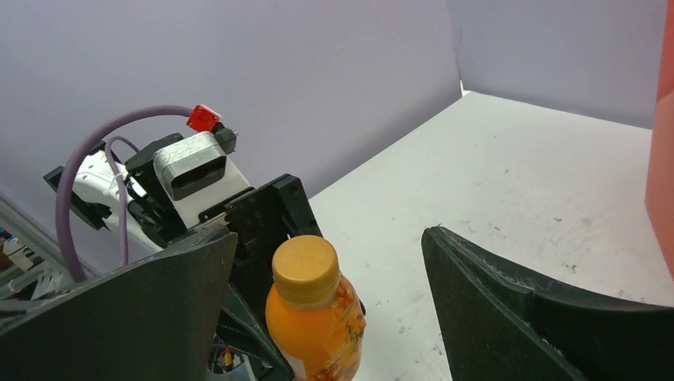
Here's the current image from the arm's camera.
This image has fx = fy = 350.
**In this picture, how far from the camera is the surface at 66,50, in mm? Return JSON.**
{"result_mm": 562}

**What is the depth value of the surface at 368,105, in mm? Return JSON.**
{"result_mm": 881}

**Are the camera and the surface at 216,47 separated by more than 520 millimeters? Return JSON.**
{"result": true}

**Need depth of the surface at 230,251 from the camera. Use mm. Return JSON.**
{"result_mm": 145}

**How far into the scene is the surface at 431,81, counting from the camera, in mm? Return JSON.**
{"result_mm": 947}

